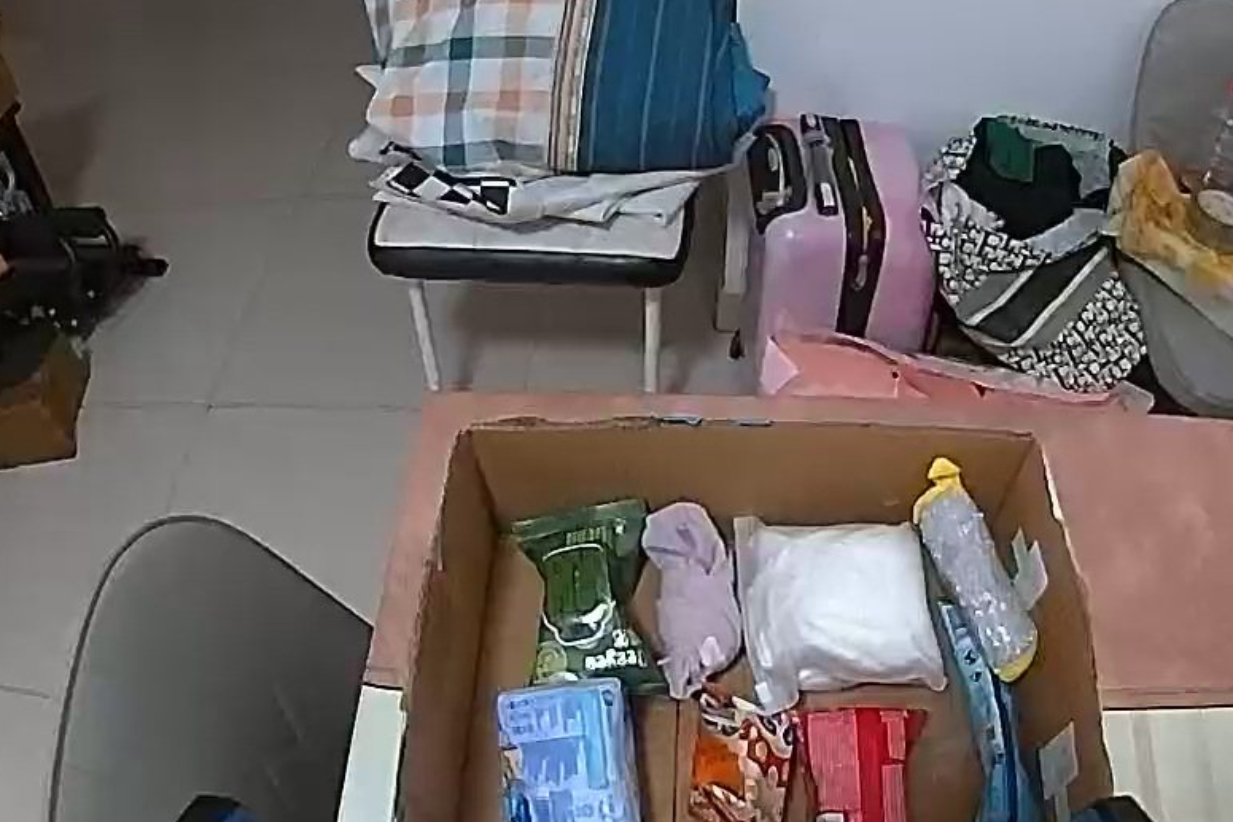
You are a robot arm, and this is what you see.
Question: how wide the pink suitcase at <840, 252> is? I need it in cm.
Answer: 21.3 centimeters.

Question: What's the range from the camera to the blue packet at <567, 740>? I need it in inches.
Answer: 19.2 inches.

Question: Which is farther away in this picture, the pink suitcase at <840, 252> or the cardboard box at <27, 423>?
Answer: The cardboard box.

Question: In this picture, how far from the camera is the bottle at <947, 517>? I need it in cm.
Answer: 54.7 centimeters.

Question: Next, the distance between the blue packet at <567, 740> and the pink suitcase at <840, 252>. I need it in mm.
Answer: 853 millimeters.

